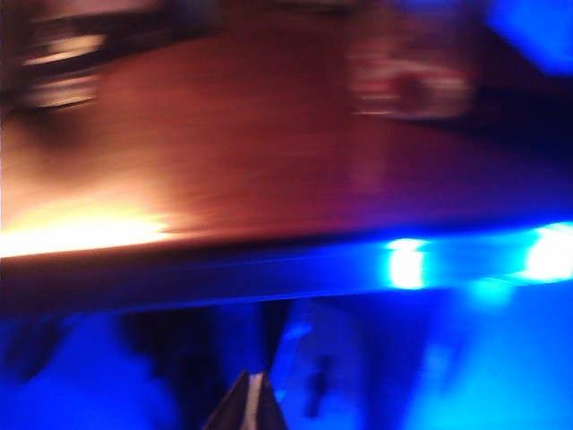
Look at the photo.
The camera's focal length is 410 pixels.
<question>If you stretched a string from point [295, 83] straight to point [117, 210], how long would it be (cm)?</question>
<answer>19</answer>
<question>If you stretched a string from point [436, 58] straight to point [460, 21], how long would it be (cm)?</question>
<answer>9</answer>
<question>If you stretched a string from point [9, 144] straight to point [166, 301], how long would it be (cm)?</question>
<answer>19</answer>
